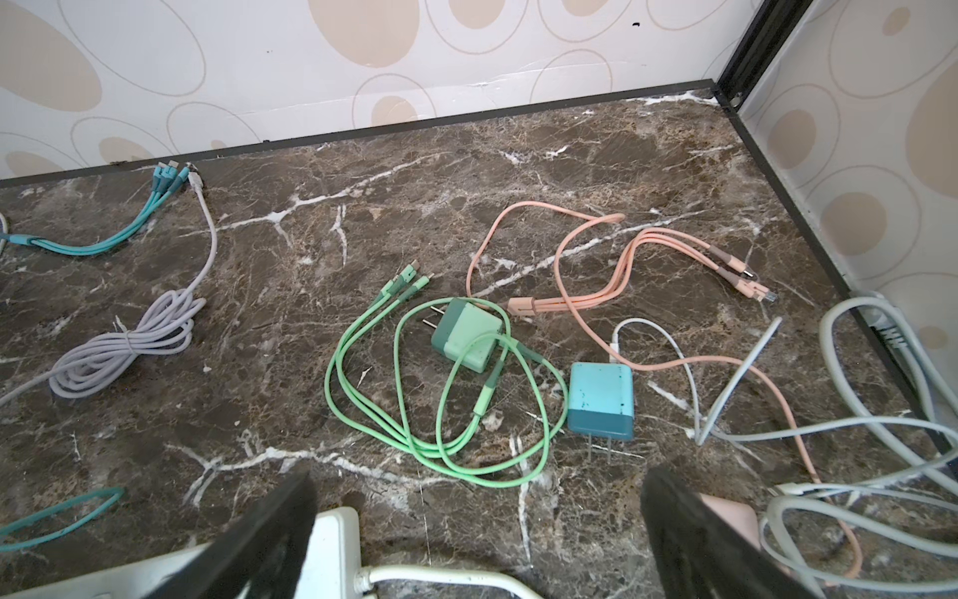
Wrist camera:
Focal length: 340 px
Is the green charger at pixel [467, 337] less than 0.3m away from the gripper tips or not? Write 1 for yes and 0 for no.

1

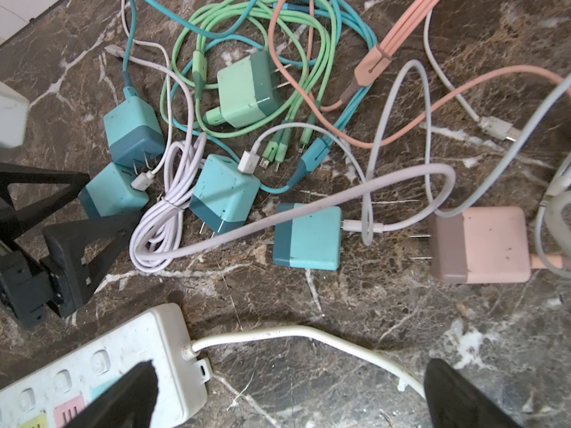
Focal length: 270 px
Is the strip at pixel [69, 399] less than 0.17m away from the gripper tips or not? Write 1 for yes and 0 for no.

0

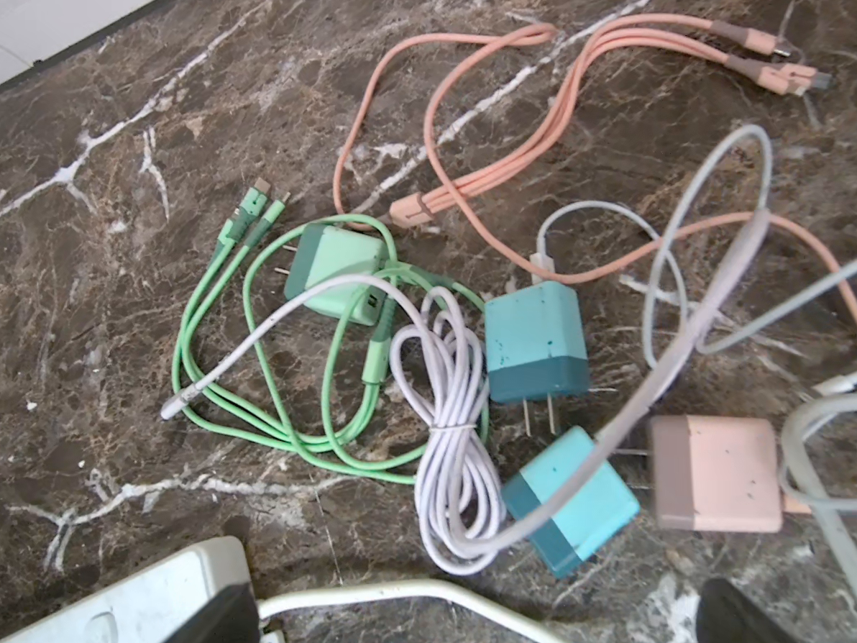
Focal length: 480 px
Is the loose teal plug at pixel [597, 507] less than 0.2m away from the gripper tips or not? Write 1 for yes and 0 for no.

1

